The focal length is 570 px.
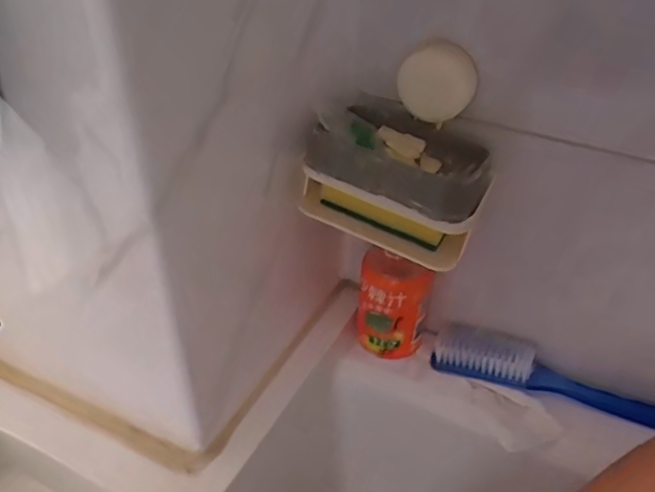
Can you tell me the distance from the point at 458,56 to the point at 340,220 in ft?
0.47

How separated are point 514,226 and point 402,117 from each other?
0.13 m

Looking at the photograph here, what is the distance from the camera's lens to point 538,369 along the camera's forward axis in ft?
1.62

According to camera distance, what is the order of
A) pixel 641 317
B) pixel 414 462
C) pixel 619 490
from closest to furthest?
pixel 619 490 → pixel 641 317 → pixel 414 462

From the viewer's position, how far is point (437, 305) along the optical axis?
54.2 centimetres

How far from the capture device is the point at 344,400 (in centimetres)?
57.1

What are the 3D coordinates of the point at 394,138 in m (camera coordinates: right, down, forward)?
(0.051, -0.082, 0.435)

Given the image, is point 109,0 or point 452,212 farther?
point 452,212

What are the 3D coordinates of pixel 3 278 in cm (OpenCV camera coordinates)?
(-30.1, 3.0, 55.3)

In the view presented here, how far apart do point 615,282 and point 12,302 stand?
0.54 meters

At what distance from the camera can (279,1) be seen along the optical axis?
0.42 m

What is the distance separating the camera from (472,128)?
431 mm

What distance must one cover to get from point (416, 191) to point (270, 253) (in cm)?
15.2

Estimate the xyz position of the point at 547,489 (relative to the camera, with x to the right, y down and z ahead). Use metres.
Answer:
(0.198, 0.218, 0.503)

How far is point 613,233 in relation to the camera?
0.42 meters

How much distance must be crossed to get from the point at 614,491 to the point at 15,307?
0.53 meters

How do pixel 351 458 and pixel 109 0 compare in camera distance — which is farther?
pixel 351 458

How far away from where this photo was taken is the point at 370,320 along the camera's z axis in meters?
0.52

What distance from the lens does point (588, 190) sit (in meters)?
0.41

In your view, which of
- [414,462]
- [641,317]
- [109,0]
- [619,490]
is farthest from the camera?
[414,462]

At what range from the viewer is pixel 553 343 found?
50.3 centimetres

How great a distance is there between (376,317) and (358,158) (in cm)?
17.8

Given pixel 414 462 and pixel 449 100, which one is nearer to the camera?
pixel 449 100
